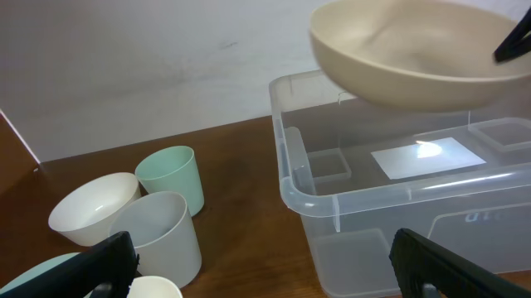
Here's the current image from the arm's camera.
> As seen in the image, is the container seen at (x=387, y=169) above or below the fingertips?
Above.
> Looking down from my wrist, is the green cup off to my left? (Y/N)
Y.
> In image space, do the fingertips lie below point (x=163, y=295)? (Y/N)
N.
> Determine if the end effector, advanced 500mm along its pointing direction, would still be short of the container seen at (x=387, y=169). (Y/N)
N.
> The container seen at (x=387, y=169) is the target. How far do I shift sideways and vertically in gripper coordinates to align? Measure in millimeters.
Right 169mm; down 117mm.
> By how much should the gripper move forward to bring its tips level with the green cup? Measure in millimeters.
257mm.
